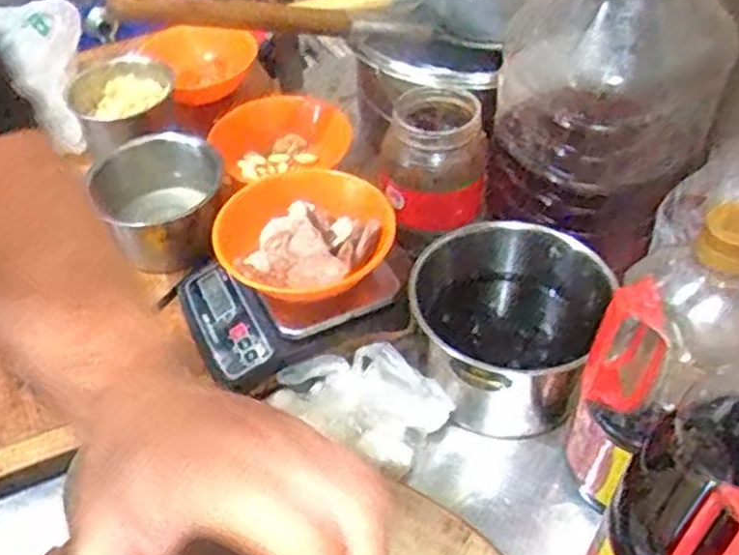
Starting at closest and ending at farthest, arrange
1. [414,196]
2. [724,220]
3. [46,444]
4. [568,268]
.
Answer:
[724,220] < [46,444] < [568,268] < [414,196]

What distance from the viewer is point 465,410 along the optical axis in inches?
25.26

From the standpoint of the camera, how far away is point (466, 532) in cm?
49.9

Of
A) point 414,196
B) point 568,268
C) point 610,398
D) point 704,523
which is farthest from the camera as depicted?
point 414,196

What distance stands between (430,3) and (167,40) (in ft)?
1.23

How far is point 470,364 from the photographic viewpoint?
57.7 centimetres

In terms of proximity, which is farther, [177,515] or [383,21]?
[383,21]

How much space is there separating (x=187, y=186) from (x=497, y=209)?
318 millimetres

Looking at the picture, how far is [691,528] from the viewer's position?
0.39m

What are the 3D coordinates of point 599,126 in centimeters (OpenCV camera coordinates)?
(17.6, -11.7, 60.9)

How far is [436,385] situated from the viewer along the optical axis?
633mm

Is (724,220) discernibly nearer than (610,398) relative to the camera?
Yes

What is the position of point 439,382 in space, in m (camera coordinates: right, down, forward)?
(0.057, 0.087, 0.636)

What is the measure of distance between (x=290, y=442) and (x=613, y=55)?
0.41 m

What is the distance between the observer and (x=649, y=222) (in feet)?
2.29

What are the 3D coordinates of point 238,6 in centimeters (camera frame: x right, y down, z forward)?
(-13.3, -27.5, 75.9)

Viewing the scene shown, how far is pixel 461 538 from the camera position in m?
0.49

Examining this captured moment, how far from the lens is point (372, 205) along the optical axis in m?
0.67

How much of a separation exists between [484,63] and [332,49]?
0.28 meters

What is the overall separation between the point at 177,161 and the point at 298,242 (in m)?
0.24

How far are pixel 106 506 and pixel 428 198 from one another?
1.600 feet

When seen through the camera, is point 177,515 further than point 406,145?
No

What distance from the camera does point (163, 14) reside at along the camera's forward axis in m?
0.74
